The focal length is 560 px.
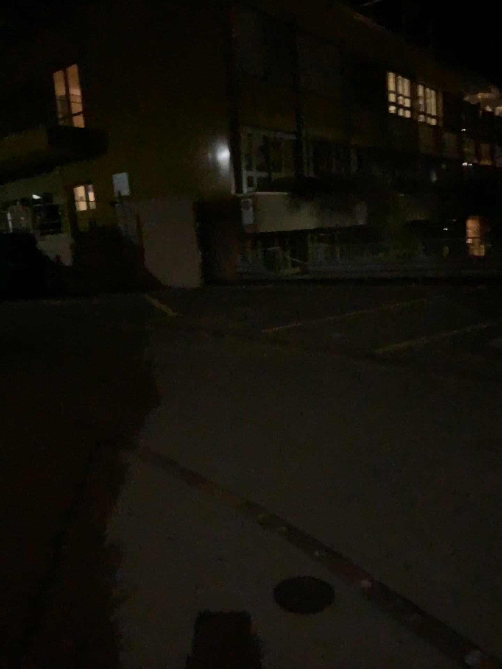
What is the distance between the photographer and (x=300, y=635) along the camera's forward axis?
7.23 feet

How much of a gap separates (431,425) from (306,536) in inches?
75.5

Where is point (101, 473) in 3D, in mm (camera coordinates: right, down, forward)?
(-1027, 1014, 3877)

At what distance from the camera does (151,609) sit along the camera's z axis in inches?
93.7

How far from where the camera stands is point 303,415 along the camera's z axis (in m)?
4.84

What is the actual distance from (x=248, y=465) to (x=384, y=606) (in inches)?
65.4

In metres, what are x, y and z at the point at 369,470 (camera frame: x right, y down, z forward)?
(0.78, 0.94, 3.67)

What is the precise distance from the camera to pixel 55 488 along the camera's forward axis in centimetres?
365

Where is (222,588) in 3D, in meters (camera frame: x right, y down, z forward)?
(-0.12, 1.17, 2.50)

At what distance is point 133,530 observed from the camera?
3055 millimetres

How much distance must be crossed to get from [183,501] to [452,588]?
1.60m

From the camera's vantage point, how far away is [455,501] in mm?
3195

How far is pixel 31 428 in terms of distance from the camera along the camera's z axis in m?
4.82

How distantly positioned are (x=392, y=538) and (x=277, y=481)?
0.94 metres

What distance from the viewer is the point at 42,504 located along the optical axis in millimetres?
3428

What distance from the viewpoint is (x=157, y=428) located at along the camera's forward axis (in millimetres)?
4734
